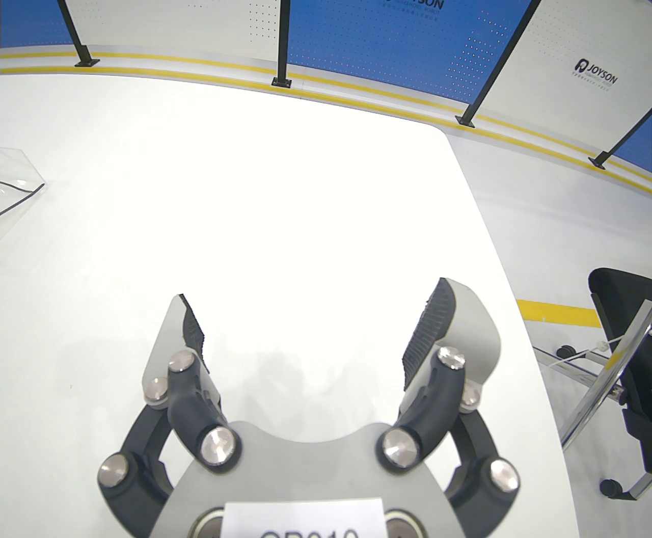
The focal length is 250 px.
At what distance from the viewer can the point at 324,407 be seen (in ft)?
0.573

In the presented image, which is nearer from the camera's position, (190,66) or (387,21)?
(387,21)

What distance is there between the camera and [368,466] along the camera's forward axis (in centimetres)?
5.5

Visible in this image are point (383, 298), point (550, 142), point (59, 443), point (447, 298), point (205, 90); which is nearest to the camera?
point (447, 298)

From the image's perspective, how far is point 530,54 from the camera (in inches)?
56.63

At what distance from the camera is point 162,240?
0.775ft

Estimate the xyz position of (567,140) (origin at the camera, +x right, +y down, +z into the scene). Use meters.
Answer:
(2.238, -1.152, 1.964)

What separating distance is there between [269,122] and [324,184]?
0.160 metres

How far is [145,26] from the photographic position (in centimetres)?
152.0

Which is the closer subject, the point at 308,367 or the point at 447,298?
the point at 447,298

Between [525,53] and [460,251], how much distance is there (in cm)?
220.8

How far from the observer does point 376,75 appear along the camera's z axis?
1.716 meters

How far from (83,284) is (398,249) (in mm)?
299

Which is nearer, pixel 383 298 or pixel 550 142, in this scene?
pixel 383 298

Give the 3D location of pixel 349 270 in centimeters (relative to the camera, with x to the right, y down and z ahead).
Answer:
(3.2, 0.3, 25.0)

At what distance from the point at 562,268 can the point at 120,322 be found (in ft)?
6.323

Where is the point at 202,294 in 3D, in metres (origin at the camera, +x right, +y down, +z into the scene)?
(-0.099, 0.023, 0.211)

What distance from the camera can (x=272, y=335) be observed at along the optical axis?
0.200 metres

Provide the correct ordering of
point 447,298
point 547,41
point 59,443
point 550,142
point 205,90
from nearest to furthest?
1. point 447,298
2. point 59,443
3. point 205,90
4. point 547,41
5. point 550,142

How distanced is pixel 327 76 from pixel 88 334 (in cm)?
224.3

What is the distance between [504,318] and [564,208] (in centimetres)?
217.2

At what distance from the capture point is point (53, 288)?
192 mm

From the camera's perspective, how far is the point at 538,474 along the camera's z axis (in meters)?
0.163
